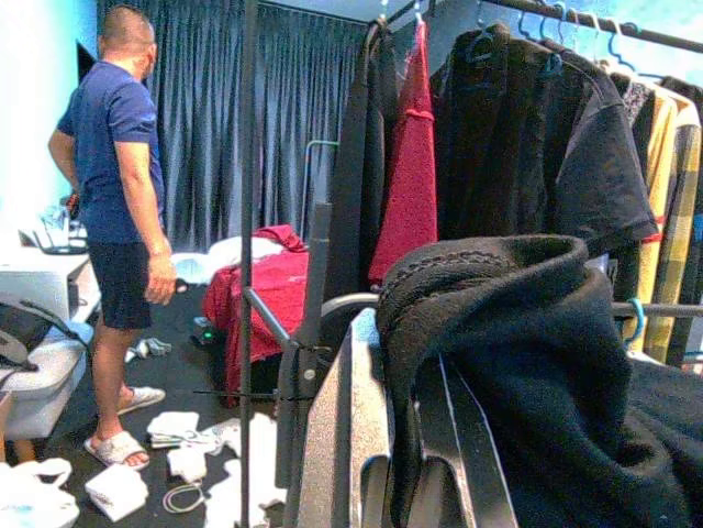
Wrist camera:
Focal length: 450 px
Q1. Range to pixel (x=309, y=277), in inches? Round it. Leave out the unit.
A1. 24

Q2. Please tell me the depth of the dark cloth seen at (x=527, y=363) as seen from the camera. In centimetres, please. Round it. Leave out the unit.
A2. 8

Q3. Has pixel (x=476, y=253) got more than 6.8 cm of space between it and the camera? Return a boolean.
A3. True

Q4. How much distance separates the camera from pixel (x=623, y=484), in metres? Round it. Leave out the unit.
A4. 0.08

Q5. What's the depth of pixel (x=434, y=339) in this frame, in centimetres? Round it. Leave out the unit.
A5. 7

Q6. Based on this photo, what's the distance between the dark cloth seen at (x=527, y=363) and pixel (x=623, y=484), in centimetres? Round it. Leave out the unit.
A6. 3

